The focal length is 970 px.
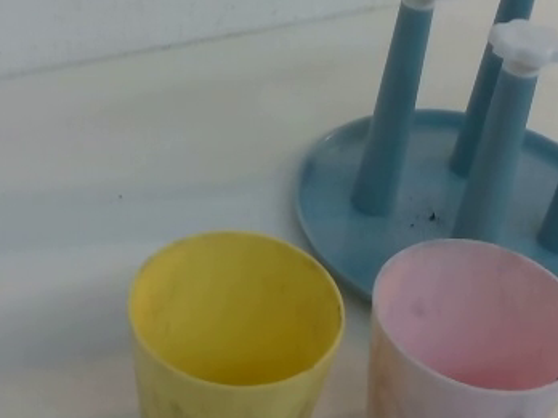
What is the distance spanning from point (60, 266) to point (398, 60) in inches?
7.41

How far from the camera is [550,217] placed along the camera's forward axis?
51.6cm

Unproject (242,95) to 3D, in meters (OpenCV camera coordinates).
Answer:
(-0.022, -0.069, 0.584)

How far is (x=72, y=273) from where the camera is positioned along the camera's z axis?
45.2 cm

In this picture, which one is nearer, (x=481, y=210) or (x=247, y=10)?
(x=481, y=210)

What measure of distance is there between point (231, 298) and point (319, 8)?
33.1 cm

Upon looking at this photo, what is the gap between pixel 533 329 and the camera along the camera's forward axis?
14.32 inches

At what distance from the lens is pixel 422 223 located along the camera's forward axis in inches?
20.35

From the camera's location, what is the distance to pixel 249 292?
1.236 ft

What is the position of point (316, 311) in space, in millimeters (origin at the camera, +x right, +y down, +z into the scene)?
(14, 38, 357)

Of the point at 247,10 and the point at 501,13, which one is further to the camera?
the point at 247,10

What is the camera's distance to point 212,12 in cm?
61.1

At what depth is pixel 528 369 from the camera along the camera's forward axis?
36.3cm

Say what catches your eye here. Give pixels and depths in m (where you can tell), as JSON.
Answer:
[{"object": "pale pink cup", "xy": [469, 370]}, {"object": "blue cup stand", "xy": [481, 184], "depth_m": 0.465}, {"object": "yellow cup", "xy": [236, 364], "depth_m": 0.390}]

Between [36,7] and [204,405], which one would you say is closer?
[204,405]

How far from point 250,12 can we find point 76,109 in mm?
144

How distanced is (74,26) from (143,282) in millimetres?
268

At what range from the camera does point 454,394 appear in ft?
1.039
